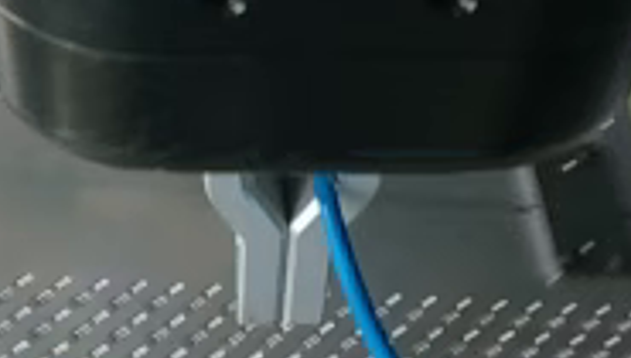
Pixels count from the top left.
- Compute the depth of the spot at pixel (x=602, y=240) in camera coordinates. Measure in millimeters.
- 626 millimeters
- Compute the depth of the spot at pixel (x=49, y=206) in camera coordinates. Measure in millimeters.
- 557 millimeters
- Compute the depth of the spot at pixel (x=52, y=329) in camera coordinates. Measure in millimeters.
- 511 millimeters
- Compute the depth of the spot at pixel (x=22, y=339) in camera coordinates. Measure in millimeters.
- 504 millimeters
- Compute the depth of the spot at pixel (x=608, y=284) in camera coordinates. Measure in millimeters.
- 611 millimeters
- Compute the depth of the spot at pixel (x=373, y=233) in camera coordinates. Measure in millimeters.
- 596 millimeters
